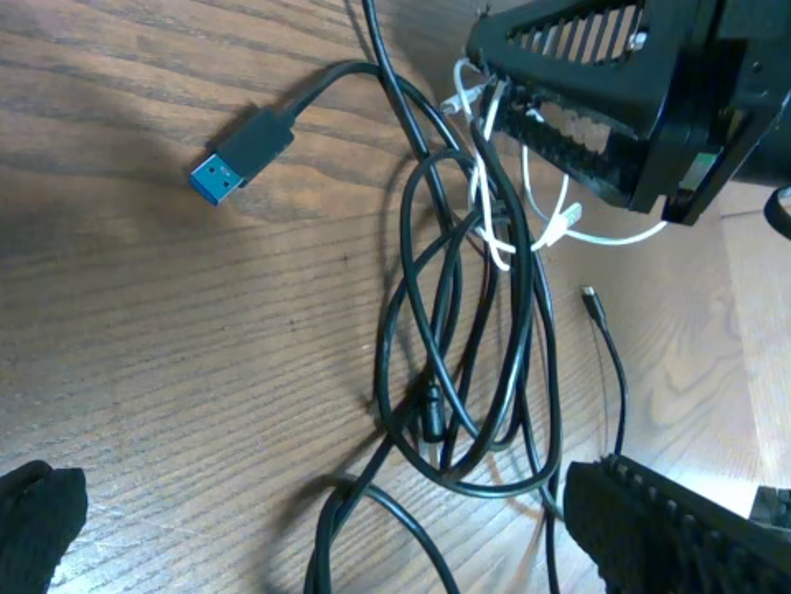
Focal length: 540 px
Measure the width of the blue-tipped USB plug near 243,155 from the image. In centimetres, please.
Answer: 1.4 cm
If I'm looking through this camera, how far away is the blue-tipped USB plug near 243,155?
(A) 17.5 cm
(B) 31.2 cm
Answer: A
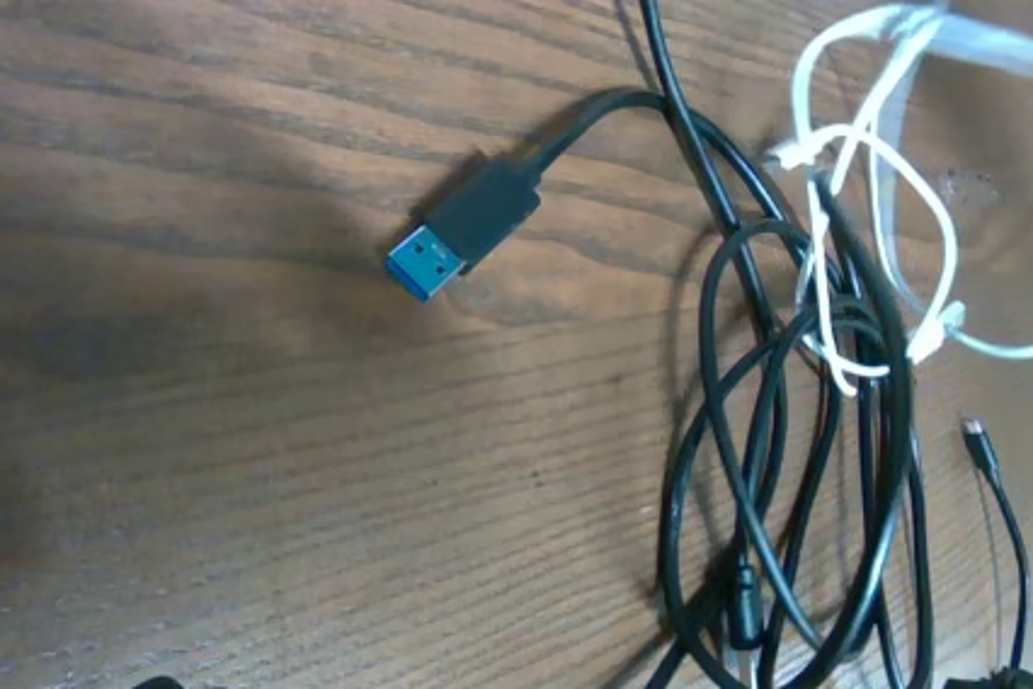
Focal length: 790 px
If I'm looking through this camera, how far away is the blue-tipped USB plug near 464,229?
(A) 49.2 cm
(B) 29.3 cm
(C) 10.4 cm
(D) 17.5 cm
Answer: D
